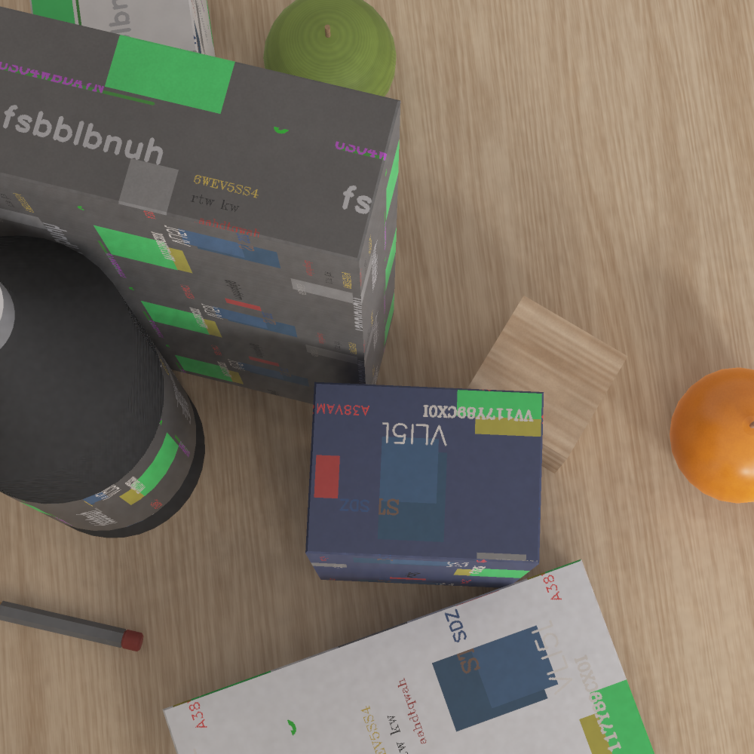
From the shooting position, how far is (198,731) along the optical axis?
0.74 metres

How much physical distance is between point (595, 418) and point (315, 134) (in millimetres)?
334

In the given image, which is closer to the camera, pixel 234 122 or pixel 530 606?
pixel 234 122

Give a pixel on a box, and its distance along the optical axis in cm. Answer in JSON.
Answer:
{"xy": [424, 484], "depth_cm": 64.0}

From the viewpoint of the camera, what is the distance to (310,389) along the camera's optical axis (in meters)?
0.77

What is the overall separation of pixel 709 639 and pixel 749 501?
72 millimetres

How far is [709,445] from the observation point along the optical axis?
75.5cm

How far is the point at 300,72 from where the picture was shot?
78.7 cm

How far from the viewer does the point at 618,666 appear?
2.454ft

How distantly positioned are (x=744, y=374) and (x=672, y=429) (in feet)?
0.14

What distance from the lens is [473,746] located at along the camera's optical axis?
0.74 meters

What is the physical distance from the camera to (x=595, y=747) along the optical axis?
741mm

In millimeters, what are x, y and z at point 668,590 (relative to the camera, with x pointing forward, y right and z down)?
(796, 141, 103)

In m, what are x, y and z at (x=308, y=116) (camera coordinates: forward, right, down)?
(0.520, -0.022, -0.082)

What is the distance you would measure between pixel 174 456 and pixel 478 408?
147 mm

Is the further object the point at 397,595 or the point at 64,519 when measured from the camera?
the point at 397,595

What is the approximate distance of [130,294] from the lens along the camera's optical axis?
0.65 m

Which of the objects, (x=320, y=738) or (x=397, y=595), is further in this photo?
(x=397, y=595)
